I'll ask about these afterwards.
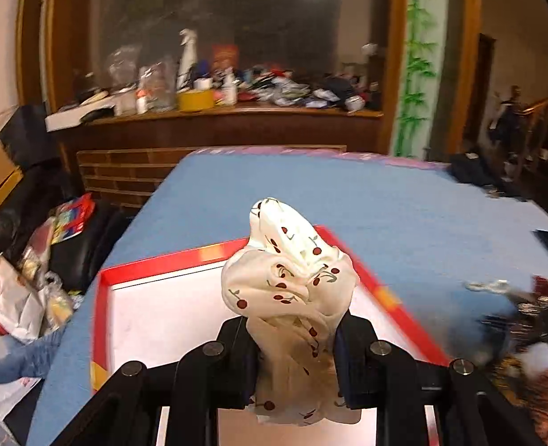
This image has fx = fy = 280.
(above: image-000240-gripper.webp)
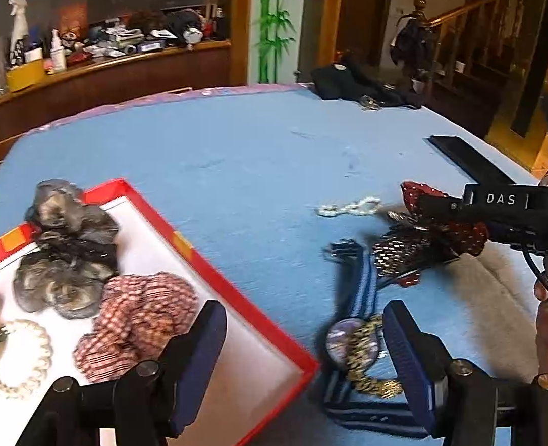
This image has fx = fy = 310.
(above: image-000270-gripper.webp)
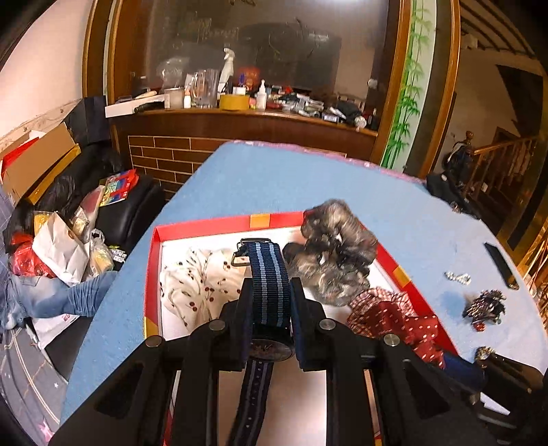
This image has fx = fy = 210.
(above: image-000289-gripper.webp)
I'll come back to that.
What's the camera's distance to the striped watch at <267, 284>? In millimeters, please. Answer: About 112 millimetres.
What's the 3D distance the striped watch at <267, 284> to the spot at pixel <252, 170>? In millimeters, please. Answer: About 350 millimetres.
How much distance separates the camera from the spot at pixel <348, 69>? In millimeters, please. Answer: About 626 millimetres.
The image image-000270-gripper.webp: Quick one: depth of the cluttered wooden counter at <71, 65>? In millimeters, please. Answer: About 590 millimetres.
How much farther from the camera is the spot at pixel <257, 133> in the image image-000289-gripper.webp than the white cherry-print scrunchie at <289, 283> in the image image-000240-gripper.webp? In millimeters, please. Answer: 588 millimetres.
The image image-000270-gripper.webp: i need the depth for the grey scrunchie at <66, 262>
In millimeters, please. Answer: About 190 millimetres.
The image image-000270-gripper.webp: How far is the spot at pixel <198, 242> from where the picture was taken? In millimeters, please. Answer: About 269 millimetres.
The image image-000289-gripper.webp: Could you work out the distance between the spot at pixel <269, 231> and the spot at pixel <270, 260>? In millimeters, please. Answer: About 145 millimetres.
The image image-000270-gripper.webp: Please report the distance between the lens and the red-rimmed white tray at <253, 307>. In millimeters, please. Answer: About 189 millimetres.
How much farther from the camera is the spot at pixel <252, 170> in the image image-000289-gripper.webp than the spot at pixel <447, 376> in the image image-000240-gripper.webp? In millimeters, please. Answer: 365 millimetres.
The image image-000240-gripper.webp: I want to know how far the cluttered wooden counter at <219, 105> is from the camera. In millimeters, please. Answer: About 733 millimetres.
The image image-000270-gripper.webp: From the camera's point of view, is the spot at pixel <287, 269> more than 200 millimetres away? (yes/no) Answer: Yes.
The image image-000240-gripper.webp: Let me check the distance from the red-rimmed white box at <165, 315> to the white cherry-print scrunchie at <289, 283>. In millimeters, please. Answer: About 187 millimetres.
